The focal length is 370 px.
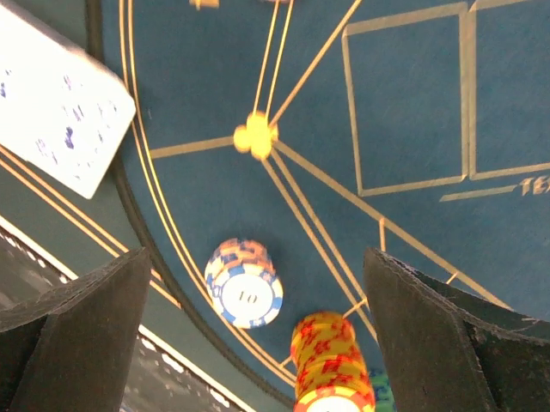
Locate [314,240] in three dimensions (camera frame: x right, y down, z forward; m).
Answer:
(0.024, 0.021, 0.231)

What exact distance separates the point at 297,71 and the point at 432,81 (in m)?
0.071

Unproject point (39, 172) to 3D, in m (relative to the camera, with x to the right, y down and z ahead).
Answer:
(-0.147, -0.021, 0.226)

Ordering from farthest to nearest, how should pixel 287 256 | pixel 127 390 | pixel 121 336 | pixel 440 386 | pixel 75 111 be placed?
pixel 127 390, pixel 287 256, pixel 75 111, pixel 121 336, pixel 440 386

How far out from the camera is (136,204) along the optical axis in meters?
0.226

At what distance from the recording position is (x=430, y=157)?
0.213 meters

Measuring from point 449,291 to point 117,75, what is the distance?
19.3 centimetres

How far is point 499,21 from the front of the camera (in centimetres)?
19.0

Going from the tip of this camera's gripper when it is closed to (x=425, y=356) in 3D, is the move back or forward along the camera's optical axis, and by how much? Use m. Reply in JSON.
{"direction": "back", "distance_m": 0.055}

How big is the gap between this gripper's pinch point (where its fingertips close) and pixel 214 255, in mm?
83

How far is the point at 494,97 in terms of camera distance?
20.2 centimetres

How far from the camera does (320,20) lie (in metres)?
0.192

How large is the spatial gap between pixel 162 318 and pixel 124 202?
0.088 meters

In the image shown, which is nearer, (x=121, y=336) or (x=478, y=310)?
(x=478, y=310)

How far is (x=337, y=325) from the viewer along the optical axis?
233mm

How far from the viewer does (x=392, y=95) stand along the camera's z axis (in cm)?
20.3

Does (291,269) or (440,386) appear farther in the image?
(291,269)

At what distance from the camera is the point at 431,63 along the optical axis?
197 millimetres

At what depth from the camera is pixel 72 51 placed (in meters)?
0.187

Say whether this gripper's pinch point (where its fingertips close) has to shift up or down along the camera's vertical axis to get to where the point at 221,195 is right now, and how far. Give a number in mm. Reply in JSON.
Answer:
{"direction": "up", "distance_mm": 35}

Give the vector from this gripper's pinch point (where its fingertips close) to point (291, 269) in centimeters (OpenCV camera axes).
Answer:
(1.9, 1.2, 9.0)

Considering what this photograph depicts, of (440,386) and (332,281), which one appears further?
(332,281)

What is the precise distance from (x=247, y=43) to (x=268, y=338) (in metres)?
0.186

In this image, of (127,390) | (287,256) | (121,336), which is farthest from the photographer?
(127,390)

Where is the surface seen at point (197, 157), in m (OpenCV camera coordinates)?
(-0.045, -0.028, 0.216)

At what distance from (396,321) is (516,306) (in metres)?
0.177

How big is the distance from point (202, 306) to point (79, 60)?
0.537ft
